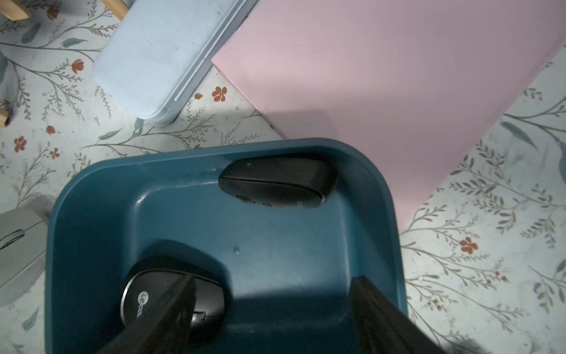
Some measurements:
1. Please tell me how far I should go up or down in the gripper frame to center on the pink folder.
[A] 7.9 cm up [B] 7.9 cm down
[A] 7.9 cm up
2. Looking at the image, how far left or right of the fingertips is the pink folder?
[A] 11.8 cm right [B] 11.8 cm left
[A] 11.8 cm right
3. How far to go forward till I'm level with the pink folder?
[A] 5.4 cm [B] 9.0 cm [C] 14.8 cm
[C] 14.8 cm
